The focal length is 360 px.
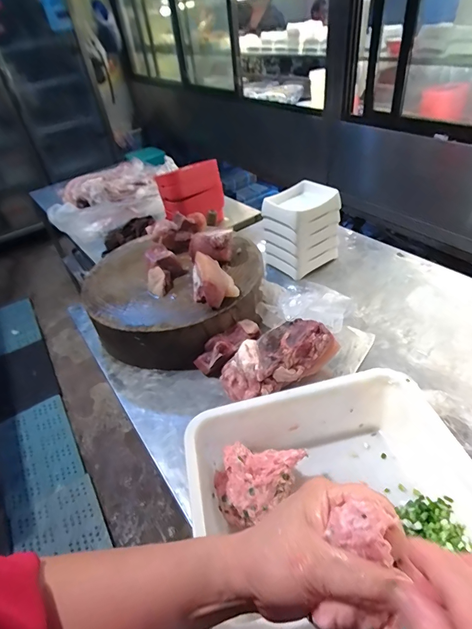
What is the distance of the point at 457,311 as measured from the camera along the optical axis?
76.1 centimetres

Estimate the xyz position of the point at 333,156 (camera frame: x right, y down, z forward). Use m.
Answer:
(0.444, -0.721, 1.641)

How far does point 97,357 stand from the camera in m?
0.782

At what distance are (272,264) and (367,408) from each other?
20.42 inches

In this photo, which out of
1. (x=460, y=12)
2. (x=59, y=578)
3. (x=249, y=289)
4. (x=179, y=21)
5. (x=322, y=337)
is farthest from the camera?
(x=179, y=21)

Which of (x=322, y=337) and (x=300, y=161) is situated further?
(x=300, y=161)

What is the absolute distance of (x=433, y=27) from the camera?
125.0 centimetres

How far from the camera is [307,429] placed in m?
0.558

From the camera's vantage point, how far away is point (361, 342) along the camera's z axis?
0.718 m

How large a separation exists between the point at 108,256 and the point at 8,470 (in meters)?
1.080

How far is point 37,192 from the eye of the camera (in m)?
1.629

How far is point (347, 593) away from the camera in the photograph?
0.195 metres

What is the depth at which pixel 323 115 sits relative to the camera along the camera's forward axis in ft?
5.132

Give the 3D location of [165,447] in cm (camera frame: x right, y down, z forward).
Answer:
(-11.9, 22.4, 60.8)

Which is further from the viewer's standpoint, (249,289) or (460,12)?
(460,12)

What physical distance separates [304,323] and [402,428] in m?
0.232

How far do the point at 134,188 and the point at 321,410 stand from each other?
1085mm

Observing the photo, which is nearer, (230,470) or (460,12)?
(230,470)

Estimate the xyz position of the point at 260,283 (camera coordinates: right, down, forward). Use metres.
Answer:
(0.052, -0.064, 0.758)

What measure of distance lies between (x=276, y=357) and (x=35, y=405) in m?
1.486

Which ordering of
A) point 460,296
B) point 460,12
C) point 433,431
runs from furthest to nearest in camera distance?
point 460,12 > point 460,296 > point 433,431

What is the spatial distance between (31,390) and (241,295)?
1503mm

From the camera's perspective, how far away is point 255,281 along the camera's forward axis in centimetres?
74.8
